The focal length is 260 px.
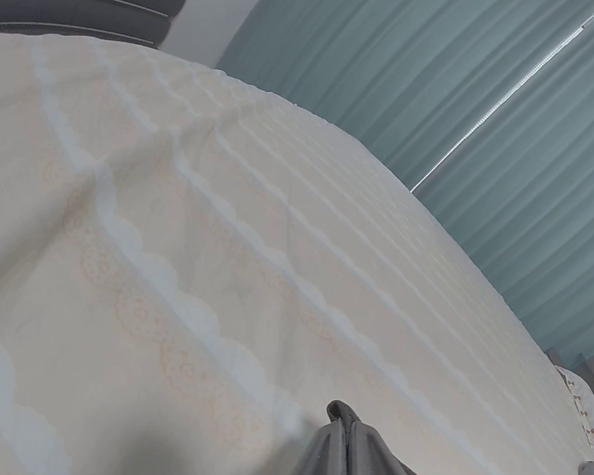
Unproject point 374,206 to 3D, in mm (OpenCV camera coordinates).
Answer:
(127, -54, 433)

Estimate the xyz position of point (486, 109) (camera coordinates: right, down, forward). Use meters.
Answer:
(0.871, -0.670, 1.040)

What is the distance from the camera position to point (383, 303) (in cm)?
21.6

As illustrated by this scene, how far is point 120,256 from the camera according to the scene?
11.3 centimetres

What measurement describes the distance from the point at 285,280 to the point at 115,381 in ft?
0.359

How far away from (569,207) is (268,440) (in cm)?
154.8

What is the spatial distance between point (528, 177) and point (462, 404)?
133.6 cm

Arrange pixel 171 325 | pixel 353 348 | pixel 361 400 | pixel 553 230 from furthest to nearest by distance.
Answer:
1. pixel 553 230
2. pixel 353 348
3. pixel 361 400
4. pixel 171 325

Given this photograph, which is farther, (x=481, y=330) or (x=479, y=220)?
(x=479, y=220)

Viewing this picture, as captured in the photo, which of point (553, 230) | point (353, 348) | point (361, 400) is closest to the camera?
point (361, 400)

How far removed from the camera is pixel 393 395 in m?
0.139

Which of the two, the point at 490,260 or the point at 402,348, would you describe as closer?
the point at 402,348

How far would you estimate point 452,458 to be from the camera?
11.9cm

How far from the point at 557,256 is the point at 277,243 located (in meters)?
1.516

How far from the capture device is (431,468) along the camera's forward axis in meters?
0.107

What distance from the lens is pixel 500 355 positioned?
12.91 inches

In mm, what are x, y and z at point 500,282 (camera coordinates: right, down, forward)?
(1087, 201, 1139)

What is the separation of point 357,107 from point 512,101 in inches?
30.99

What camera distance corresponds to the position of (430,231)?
0.649 meters

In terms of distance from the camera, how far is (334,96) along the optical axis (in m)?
1.448

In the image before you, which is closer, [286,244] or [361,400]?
[361,400]

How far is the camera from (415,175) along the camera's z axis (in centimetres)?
129.3

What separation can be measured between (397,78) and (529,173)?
81.7 centimetres
